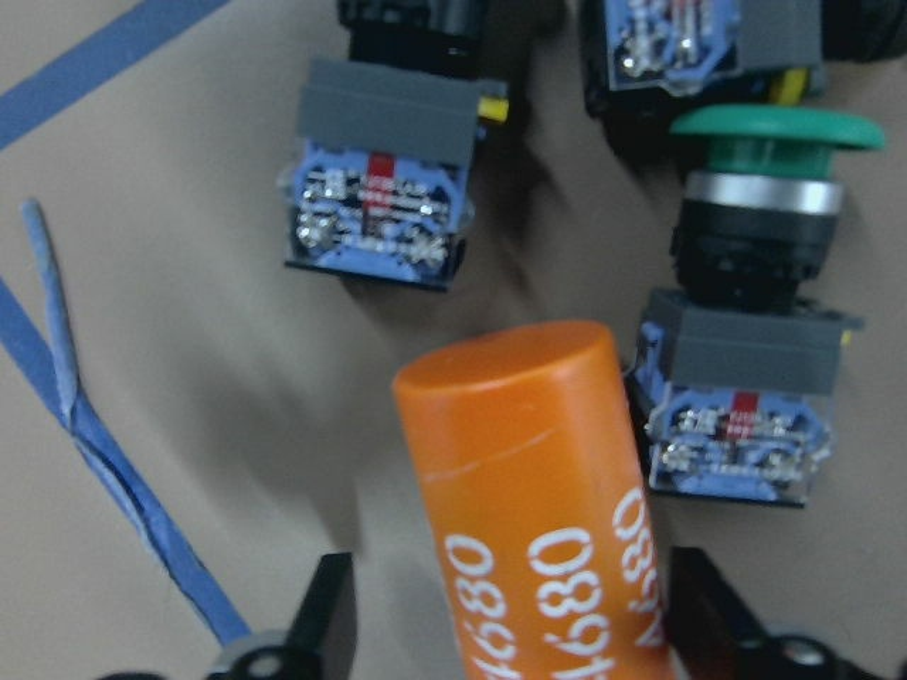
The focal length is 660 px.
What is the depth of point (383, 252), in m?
0.13
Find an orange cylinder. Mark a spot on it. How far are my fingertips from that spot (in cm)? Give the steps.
Where the fingertips would meet: pixel (508, 578), depth ≈ 16.0 cm
Orange cylinder: pixel (515, 417), depth ≈ 11.3 cm
Forward = object depth - fingertip depth = 11.3 - 16.0 = -4.7 cm
Right of the fingertips ≈ -0.3 cm
Down from the fingertips ≈ -4.5 cm
Straight-line distance = √(forward² + right² + down²) = √((-4.7)² + (-0.3)² + (-4.5)²) = 6.5 cm
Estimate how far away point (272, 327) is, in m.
0.16
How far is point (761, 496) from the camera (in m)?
0.13
